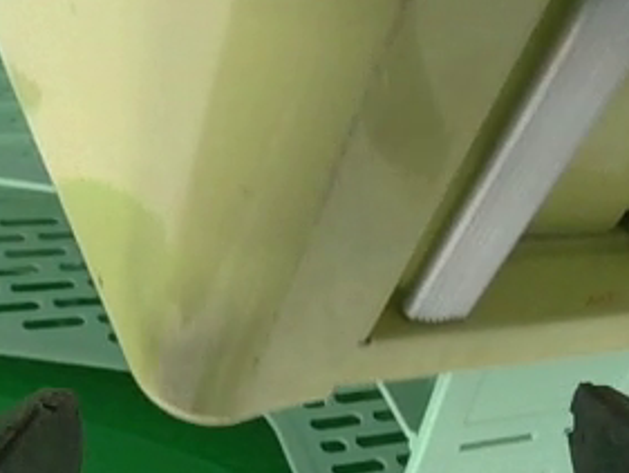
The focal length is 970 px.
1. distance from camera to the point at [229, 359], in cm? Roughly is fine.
15cm or so.
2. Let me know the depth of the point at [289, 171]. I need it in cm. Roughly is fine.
About 12cm.
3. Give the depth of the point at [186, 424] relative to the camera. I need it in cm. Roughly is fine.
37cm, roughly.
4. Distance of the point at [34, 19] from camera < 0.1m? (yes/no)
No.
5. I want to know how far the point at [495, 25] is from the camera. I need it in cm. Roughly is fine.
I'd say 11cm.
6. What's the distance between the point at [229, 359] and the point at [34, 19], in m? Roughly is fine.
roughly 0.08m
